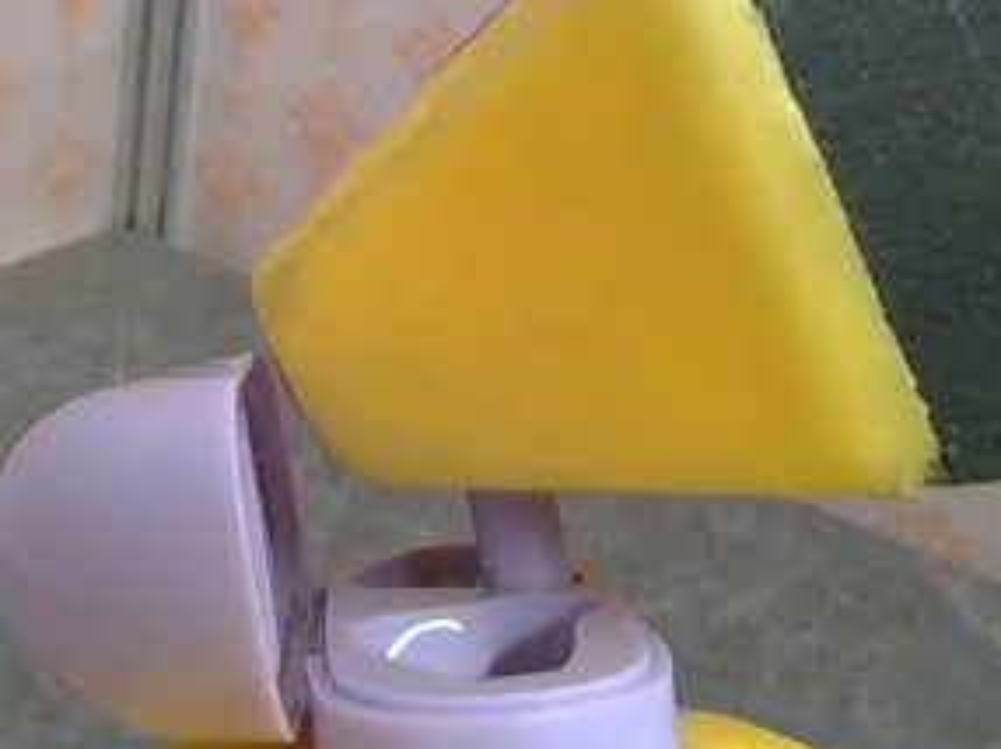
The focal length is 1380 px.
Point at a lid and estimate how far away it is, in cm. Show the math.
Location: (148, 579)
Opposite edges: (119, 390), (177, 738)
Size in pixels = √((177 − 119)² + (738 − 390)²) = 353 px
True size ≈ 1.9 cm
Distance = focal length × true size ÷ size in pixels = 1380 × 1.9 ÷ 353 = 7.4 cm
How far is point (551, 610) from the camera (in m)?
0.081
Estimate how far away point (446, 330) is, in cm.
8.3
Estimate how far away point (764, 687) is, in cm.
58.7
